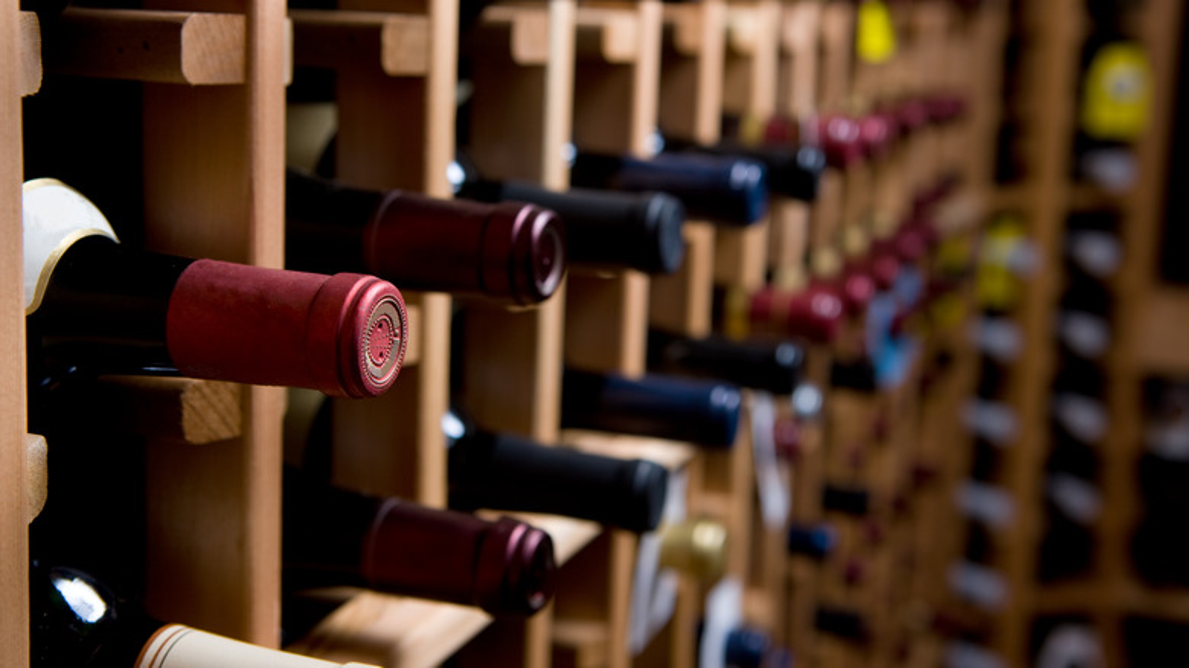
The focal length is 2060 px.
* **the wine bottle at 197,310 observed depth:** 0.494 metres
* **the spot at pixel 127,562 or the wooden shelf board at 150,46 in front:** the wooden shelf board at 150,46
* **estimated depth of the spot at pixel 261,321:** 0.487 metres
